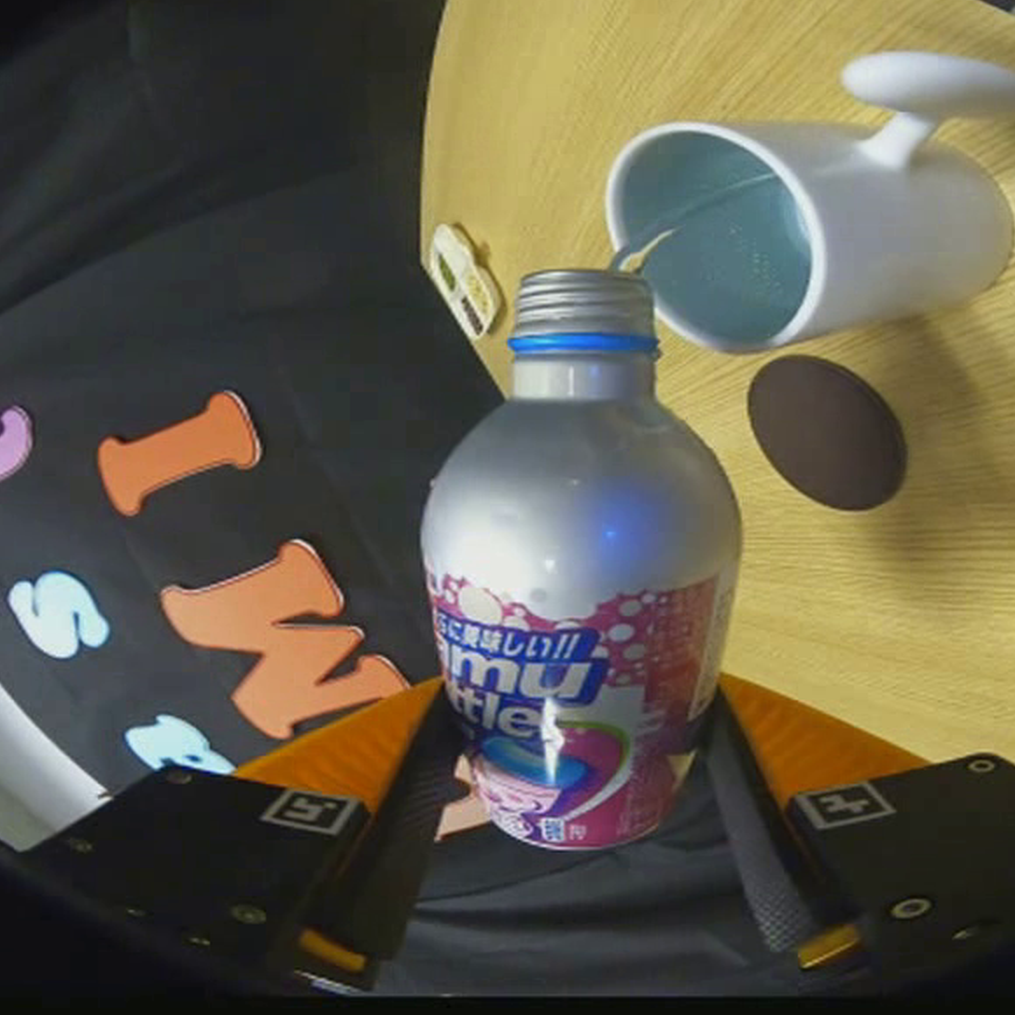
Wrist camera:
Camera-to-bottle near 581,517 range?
9.4 cm.
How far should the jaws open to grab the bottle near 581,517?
5.9 cm.
